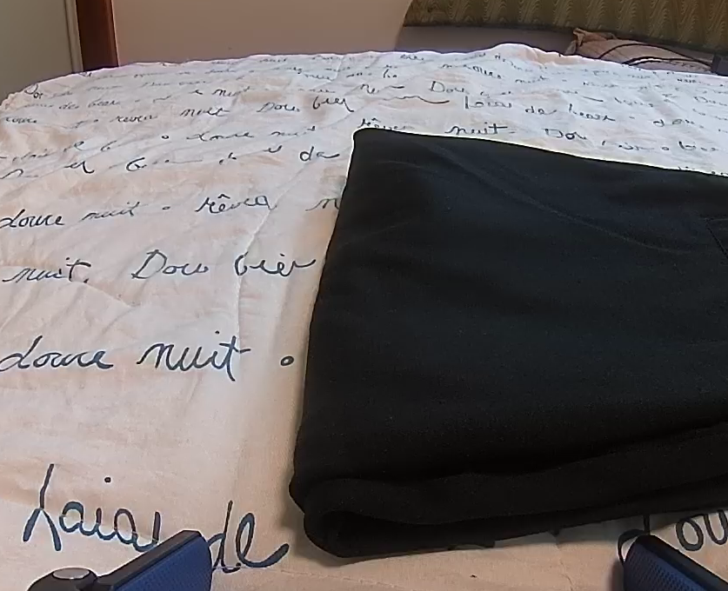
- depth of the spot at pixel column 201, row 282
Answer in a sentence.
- I'd say 10.2 inches.
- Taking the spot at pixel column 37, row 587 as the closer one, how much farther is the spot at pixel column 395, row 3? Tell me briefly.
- Estimated 55.2 inches.
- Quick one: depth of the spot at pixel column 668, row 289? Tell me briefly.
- 7.4 inches or so.
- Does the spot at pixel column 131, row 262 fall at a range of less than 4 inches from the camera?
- No
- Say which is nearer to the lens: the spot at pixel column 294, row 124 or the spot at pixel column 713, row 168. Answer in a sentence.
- The spot at pixel column 713, row 168 is closer to the camera.
